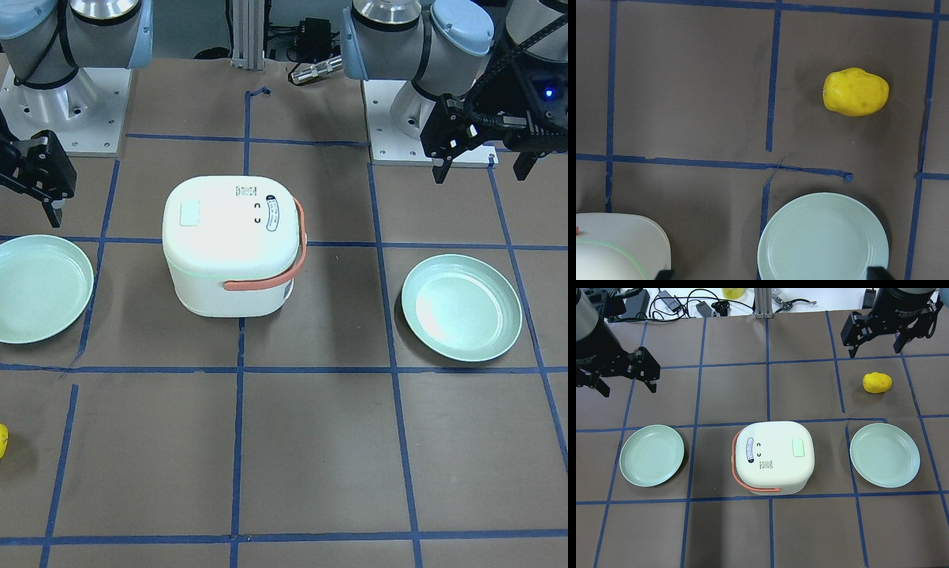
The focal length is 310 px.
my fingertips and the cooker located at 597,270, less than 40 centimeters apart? Yes
